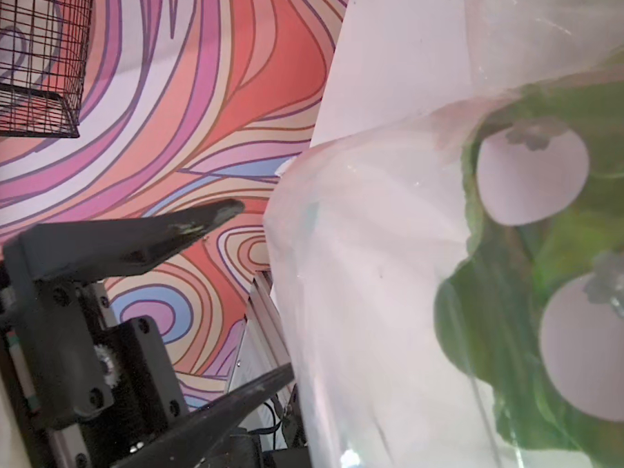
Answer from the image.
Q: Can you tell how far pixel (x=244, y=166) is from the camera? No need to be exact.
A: 62 centimetres
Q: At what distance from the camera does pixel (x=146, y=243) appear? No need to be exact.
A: 20 centimetres
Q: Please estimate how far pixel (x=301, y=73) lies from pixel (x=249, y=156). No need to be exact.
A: 12 centimetres
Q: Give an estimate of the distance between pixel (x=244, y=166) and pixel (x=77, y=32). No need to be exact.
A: 23 centimetres
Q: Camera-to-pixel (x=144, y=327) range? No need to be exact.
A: 23 centimetres
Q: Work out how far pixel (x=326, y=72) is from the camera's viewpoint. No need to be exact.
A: 61 centimetres
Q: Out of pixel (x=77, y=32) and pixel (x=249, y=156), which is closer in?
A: pixel (x=77, y=32)
